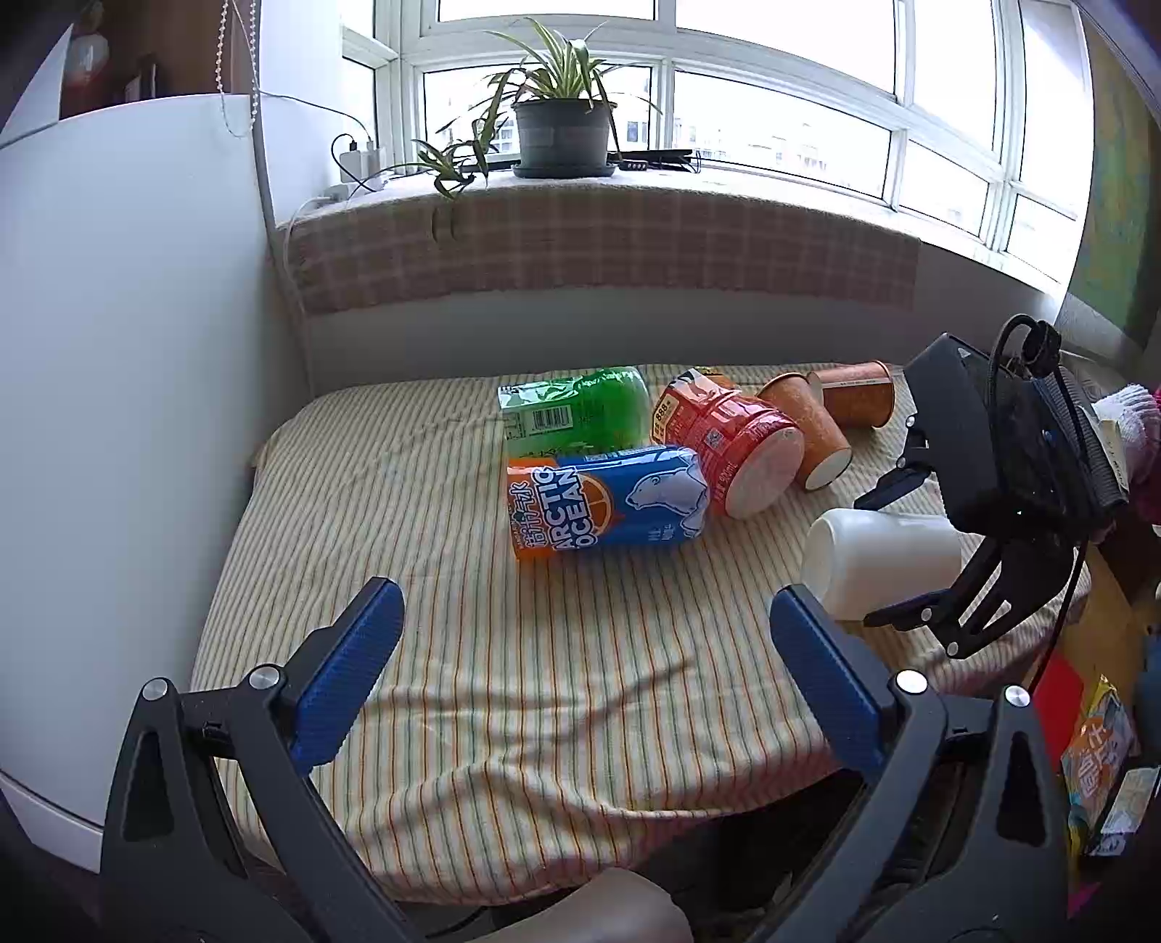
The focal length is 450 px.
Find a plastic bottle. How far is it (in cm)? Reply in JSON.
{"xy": [590, 414], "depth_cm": 34.2}
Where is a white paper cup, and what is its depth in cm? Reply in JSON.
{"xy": [864, 561], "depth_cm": 20.7}
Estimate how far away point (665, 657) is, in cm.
23.5
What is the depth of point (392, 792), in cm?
16.7
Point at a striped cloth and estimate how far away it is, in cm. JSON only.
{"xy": [554, 718], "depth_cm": 20.8}
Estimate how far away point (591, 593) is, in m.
0.272
